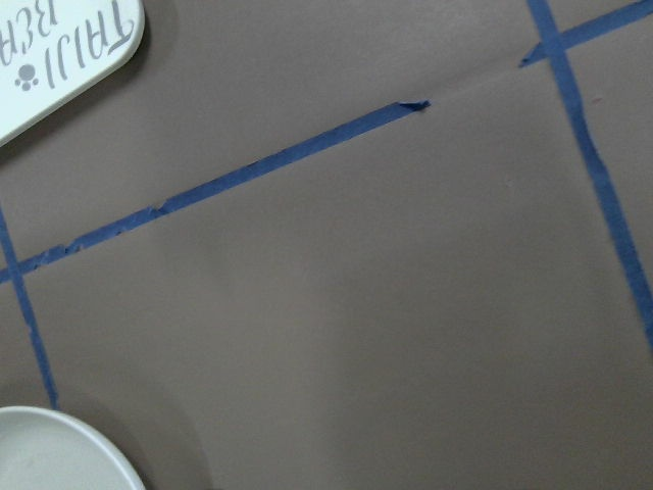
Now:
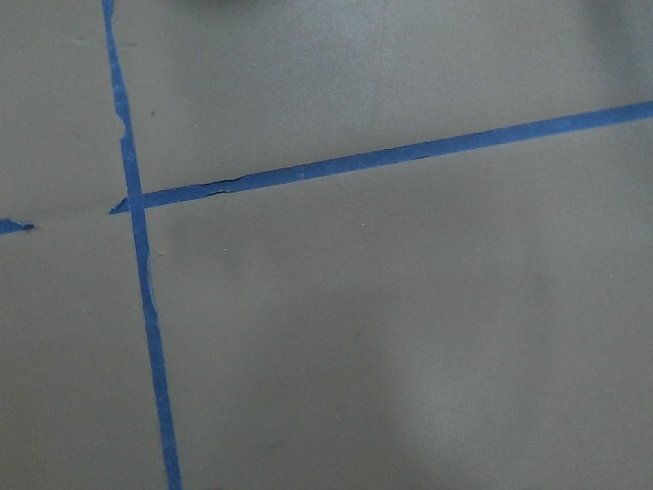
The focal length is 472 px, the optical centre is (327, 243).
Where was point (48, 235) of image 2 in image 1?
[448, 109]
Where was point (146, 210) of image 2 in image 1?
[568, 51]
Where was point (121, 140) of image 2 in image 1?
out of view
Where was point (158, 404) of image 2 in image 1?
[628, 276]
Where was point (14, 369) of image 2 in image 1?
[435, 267]
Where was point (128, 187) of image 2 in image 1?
[539, 29]
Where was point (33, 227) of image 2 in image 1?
[427, 104]
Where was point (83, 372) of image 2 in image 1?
[521, 255]
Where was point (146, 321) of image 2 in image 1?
[593, 181]
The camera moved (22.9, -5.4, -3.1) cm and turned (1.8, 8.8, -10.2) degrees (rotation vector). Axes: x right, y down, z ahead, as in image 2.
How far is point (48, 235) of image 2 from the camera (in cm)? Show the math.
Same point in image 1: (448, 109)
Lens distortion: small
With the camera's turn undone = (448, 109) rotated by (-1.8, -8.8, 10.2) degrees = (392, 145)
Shift in x = 392 - 48 = 344 px
Pixels from centre = 392 - 327 = 65 px
Depth = (focal length * move right - pixels from centre * move ahead) / shift = (472 * 22.9 - 65 * (-3.1)) / 344 = (10808.8 - (-201.5)) / 344 = 11010.3 / 344 = 32.0 cm
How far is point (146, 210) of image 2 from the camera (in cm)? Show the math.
Same point in image 1: (568, 51)
Lens distortion: small
With the camera's turn undone = (568, 51) rotated by (-1.8, -8.8, 10.2) degrees = (507, 116)
Shift in x = 507 - 146 = 361 px
Pixels from centre = 507 - 327 = 180 px
Depth = (focal length * move right - pixels from centre * move ahead) / shift = (472 * 22.9 - 180 * (-3.1)) / 361 = (10808.8 - (-558)) / 361 = 11366.8 / 361 = 31.5 cm
